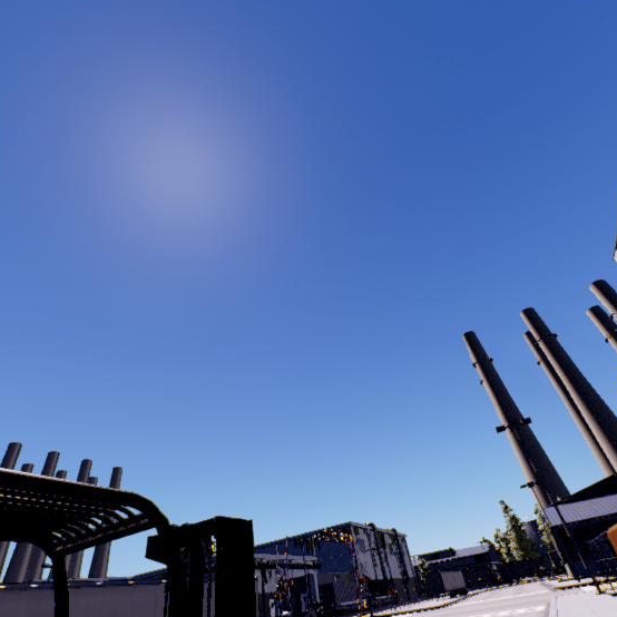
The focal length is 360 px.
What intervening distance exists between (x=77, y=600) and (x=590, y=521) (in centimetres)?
5743

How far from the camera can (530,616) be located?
678 inches

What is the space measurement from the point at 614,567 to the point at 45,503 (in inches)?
2497

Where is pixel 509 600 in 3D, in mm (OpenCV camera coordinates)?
(18045, 26481, 30910)

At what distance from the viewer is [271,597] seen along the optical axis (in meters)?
61.0

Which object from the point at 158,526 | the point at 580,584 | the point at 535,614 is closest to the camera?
the point at 158,526

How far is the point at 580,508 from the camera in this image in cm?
4404

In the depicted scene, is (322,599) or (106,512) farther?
(322,599)

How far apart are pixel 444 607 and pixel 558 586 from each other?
38.1ft

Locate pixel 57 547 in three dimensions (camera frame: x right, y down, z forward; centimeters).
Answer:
(-139, 134, 190)

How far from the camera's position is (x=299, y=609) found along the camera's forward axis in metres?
59.5

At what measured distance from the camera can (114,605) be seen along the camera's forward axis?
14.2 meters

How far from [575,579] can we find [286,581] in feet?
124

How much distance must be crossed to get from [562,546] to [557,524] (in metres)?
2.30

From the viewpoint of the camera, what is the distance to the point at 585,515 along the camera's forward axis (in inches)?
1648

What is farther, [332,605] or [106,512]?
[332,605]

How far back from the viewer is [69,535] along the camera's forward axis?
1.83 meters

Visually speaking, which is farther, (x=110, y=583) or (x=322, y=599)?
(x=322, y=599)

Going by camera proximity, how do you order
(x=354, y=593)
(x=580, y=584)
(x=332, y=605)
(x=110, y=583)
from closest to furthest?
(x=110, y=583) < (x=580, y=584) < (x=332, y=605) < (x=354, y=593)

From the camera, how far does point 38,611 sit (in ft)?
39.9

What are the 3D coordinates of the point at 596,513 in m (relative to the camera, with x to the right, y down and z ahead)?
(33.97, 24.54, 41.21)

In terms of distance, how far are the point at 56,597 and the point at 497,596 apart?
191 feet

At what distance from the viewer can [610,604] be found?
14.1 metres
